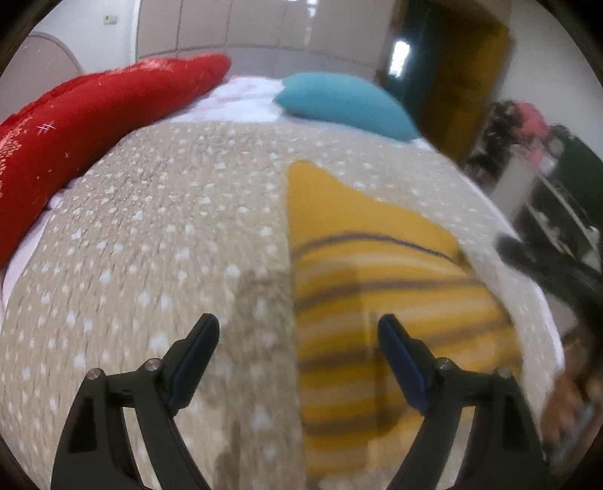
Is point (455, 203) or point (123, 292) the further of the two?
point (455, 203)

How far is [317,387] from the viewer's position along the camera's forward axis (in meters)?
0.13

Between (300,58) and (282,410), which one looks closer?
(282,410)

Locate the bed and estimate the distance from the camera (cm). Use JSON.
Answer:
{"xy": [158, 241], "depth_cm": 22.7}

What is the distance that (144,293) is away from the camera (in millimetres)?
185

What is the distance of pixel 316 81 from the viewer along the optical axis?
1.778 feet

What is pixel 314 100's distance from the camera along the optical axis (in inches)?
21.30

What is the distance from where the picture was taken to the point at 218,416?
0.13 metres

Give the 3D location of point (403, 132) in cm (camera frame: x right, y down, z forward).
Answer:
(31.7, -36.1, 58.2)

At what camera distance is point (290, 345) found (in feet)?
0.59

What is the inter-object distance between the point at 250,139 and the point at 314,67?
5.765 feet

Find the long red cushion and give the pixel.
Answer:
(87, 116)

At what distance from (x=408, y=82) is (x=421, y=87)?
0.638ft

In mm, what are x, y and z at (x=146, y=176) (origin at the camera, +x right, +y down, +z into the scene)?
(-241, -119, 295)

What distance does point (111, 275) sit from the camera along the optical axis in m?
0.18

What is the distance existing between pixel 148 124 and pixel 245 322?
567mm

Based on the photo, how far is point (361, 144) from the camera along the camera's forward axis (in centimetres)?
47.5

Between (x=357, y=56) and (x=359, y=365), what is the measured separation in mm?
2218

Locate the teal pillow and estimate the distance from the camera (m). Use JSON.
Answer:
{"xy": [343, 103], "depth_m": 0.545}

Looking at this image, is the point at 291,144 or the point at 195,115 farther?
the point at 195,115
